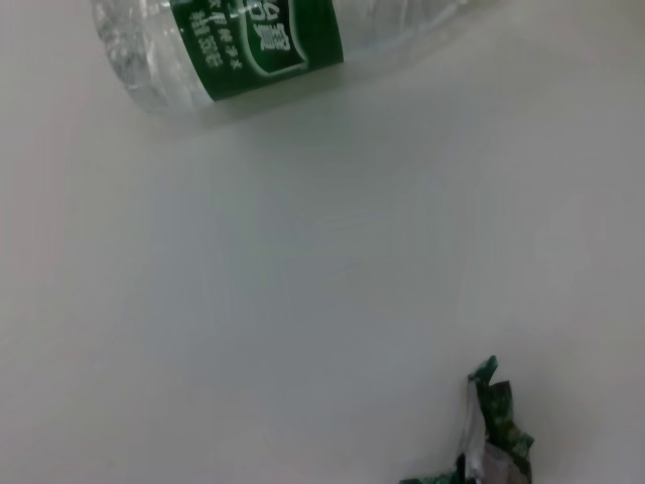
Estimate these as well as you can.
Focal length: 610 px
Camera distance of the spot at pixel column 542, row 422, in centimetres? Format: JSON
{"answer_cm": 20.8}
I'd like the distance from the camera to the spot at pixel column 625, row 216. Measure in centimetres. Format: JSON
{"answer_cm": 22.4}
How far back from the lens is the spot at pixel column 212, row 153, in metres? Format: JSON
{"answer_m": 0.252}
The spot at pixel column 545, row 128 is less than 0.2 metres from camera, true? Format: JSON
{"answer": false}
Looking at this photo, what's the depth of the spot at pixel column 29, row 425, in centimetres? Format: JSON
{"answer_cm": 22.9}
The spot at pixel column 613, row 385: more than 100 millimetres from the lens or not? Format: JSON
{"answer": true}
